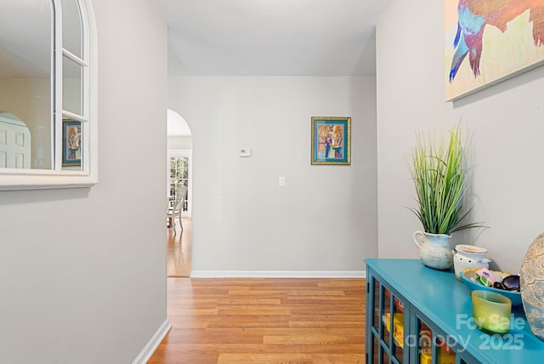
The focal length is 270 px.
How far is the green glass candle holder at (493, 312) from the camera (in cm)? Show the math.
Endpoints: (490, 291), (490, 333)
Actual span ≈ 11.3 cm
Span in pixels = 333 - 291 = 42 px
Depth = focal length * actual span / span in pixels = 270 * 11.3 / 42 = 72.6 cm
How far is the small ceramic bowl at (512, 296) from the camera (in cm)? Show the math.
Endpoints: (460, 273), (521, 304)
Actual span ≈ 22.7 cm
Span in pixels = sqrt((521 - 460)^2 + (304 - 273)^2) = 68 px
Depth = focal length * actual span / span in pixels = 270 * 22.7 / 68 = 90.1 cm
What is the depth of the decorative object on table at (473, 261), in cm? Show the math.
Endpoints: (452, 261), (491, 261)
Actual span ≈ 14.7 cm
Span in pixels = 491 - 452 = 39 px
Depth = focal length * actual span / span in pixels = 270 * 14.7 / 39 = 101.8 cm
